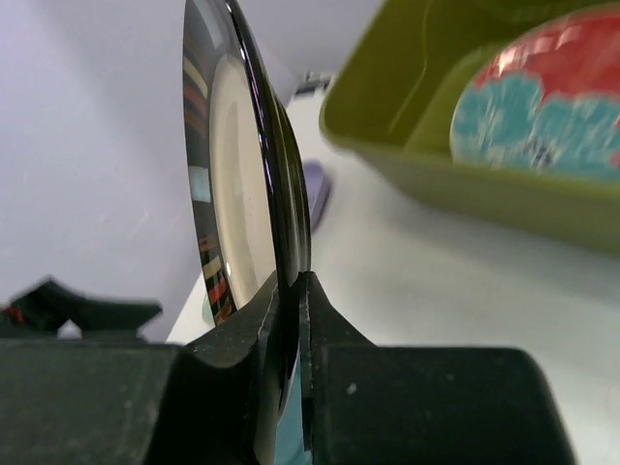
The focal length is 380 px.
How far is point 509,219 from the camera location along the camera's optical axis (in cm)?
36.3

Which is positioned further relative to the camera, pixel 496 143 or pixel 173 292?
pixel 173 292

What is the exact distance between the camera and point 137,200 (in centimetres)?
72.7

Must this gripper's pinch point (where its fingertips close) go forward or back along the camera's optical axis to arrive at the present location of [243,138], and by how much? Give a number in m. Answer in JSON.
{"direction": "forward", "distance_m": 0.085}

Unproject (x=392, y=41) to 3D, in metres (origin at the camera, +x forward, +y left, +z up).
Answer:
(0.461, -0.101, 0.241)

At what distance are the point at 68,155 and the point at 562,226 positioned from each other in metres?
0.718

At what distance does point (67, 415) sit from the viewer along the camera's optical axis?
1.20 inches

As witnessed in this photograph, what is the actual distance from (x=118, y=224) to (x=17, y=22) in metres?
0.343

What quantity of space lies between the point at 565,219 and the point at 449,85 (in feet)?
0.979

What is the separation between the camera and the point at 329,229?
0.588 meters

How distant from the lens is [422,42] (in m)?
0.483

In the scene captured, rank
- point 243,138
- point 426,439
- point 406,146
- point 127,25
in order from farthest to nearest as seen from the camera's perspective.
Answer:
point 127,25 > point 406,146 > point 243,138 > point 426,439

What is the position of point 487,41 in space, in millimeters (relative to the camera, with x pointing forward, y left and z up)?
(490, -232, 257)

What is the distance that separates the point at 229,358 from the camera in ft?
0.222

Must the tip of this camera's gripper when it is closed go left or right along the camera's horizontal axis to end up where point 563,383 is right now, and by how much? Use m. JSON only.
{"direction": "right", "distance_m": 0.028}

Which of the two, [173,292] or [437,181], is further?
[173,292]

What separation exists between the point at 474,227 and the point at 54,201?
660 millimetres

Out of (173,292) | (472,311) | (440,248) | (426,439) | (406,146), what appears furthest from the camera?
(173,292)

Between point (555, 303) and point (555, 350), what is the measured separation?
0.138 ft

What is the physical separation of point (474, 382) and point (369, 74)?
0.478 metres

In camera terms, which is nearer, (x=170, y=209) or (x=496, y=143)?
(x=496, y=143)

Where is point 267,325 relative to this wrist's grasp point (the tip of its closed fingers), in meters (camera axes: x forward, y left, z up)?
(-0.054, 0.004, -0.005)

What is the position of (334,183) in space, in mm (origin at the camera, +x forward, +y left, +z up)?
(627, -40, 90)

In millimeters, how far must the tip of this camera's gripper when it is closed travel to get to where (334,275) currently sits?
393

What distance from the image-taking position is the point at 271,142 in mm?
120

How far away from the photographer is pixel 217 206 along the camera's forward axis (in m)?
0.277

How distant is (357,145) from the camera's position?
367 mm
